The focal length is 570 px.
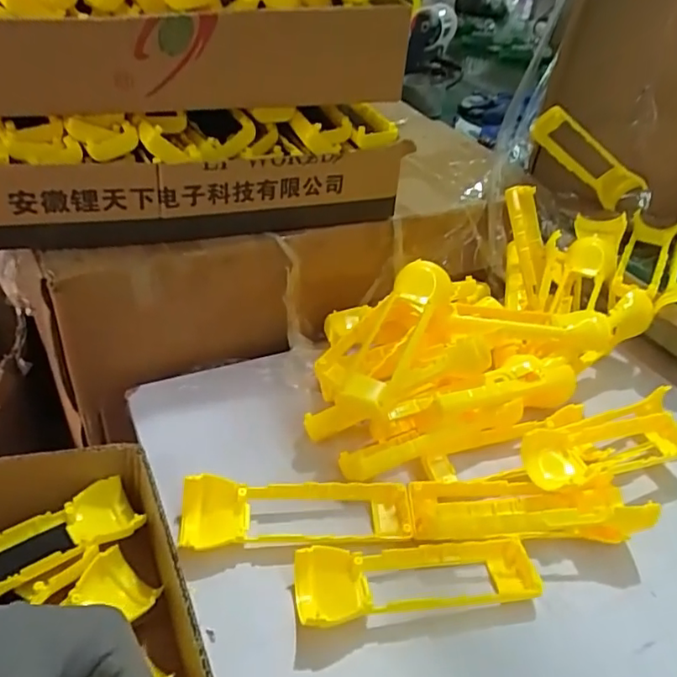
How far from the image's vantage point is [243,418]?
498mm

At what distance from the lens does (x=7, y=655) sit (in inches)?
8.10

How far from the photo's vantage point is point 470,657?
1.168ft

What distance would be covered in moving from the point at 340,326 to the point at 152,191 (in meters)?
0.208

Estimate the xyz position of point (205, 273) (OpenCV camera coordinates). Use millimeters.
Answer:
(-115, -56, 493)

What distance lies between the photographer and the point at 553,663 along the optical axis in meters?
0.362

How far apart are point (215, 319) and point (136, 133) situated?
16.8 cm

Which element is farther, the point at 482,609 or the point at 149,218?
the point at 149,218

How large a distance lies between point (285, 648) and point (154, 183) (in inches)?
13.74

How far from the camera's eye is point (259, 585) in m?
0.381

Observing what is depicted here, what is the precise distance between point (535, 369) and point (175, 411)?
323 mm

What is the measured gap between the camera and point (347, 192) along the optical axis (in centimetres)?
53.2

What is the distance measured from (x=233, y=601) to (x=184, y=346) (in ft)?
0.769

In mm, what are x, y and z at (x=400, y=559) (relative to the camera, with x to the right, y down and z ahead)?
(43, 153, 394)

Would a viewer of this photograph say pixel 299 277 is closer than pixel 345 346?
No

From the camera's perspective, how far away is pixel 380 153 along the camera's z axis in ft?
1.754

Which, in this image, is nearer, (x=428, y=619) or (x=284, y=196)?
(x=428, y=619)

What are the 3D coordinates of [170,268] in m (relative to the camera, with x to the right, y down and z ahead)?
(-0.141, -0.059, 0.478)

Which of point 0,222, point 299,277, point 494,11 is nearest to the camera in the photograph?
point 0,222

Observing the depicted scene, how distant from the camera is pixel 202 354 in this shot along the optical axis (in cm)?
53.4

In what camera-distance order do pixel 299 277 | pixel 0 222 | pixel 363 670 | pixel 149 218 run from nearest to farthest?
pixel 363 670
pixel 0 222
pixel 149 218
pixel 299 277

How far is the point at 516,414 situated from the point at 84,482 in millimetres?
355

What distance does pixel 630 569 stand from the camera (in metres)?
0.419
